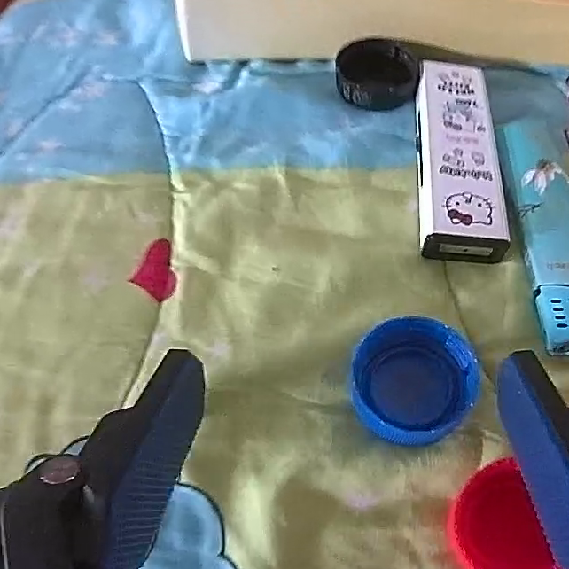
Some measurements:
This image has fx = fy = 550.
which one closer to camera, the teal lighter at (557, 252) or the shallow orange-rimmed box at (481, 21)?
I'd say the teal lighter.
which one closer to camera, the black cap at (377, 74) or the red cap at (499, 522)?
I'd say the red cap.
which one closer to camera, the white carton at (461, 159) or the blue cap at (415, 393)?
I'd say the blue cap.
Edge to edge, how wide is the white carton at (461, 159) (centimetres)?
Around 2.7 cm across.
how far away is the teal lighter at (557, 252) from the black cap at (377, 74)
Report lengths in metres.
Straight line: 0.089 m.
